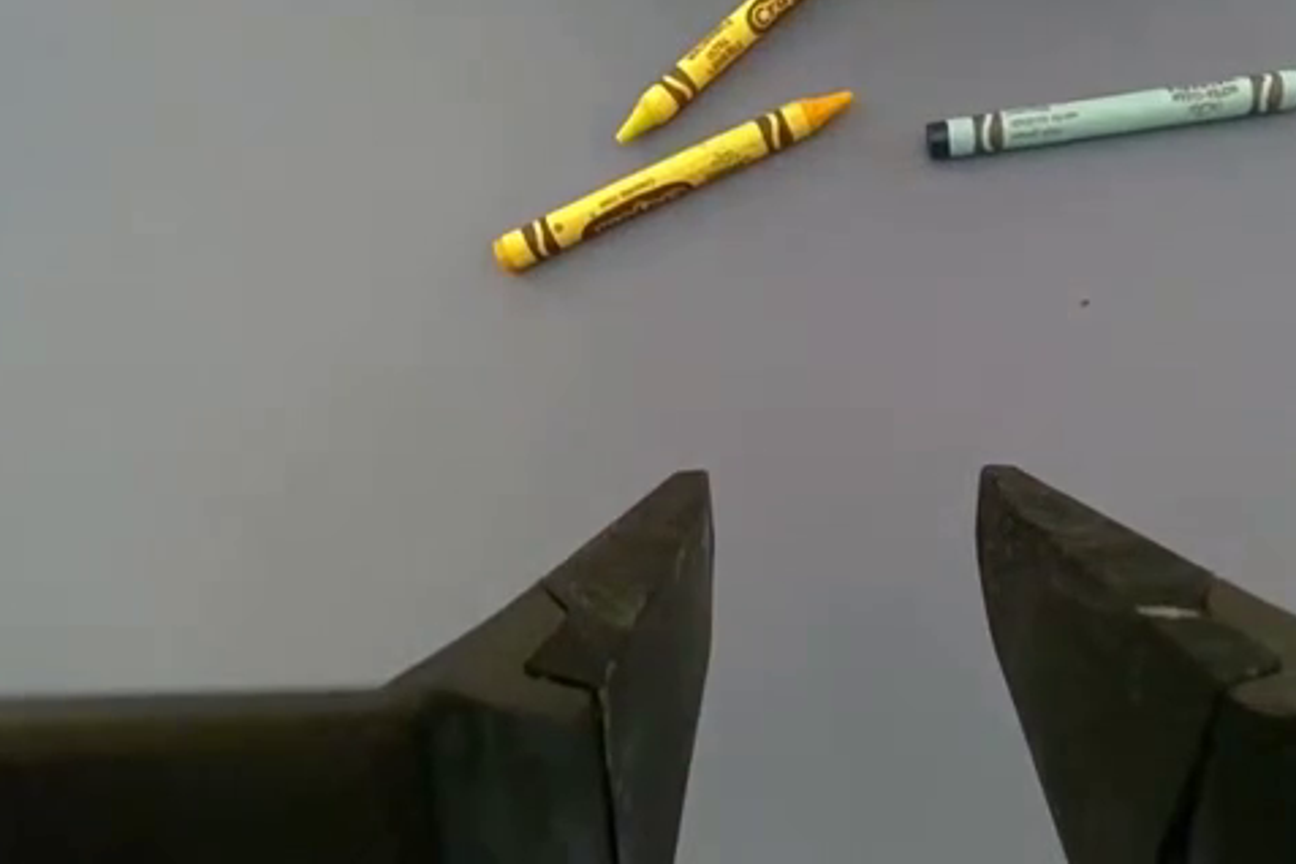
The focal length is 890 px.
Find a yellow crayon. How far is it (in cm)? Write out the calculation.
Pixel: (743, 145)
Endpoints: (497, 260), (851, 94)
Span in the image = √((851 - 497)² + (260 - 94)²) = 391 px
Physical span ≈ 9.1 cm
Distance = focal length × physical span / span in the image = 890 × 9.1 / 391 = 20.7 cm
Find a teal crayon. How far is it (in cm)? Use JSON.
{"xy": [1281, 91], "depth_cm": 19.1}
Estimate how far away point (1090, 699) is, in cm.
7.8
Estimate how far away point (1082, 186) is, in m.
0.20
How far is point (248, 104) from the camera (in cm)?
23.6
